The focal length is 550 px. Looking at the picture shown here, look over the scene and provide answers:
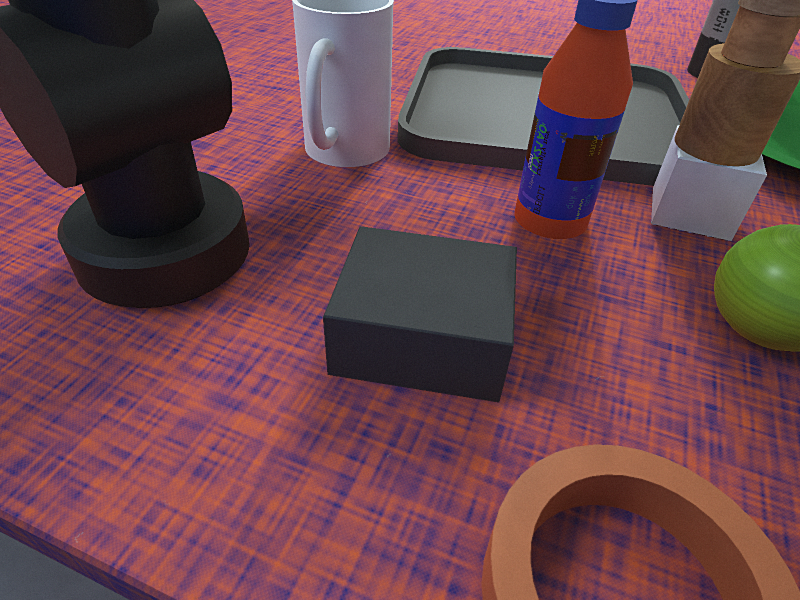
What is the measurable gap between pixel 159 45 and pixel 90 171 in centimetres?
6.5

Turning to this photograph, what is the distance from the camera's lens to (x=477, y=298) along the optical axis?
0.261 metres

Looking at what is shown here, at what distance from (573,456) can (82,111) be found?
0.245 meters

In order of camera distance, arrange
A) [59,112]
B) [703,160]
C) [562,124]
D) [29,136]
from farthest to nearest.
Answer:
[703,160] > [562,124] > [29,136] > [59,112]

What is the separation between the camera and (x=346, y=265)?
27.6cm

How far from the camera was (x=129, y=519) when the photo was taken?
8.63 inches

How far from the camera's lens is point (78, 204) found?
0.319 metres

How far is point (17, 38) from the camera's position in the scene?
0.710ft

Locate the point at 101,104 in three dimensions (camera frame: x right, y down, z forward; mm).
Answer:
(-126, -83, 235)

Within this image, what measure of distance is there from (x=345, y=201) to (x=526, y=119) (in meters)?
0.208

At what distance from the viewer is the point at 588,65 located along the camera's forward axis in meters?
0.301

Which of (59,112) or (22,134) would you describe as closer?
(59,112)

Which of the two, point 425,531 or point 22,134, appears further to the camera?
point 22,134

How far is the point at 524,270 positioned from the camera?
344 millimetres

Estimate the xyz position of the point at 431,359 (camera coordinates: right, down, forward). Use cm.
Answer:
(1.4, 2.7, 25.5)

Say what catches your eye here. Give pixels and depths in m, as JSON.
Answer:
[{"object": "box", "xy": [423, 313], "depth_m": 0.252}, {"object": "mug", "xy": [345, 78], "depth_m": 0.385}]

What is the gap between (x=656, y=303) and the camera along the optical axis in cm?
32.6

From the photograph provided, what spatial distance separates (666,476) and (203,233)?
0.822ft
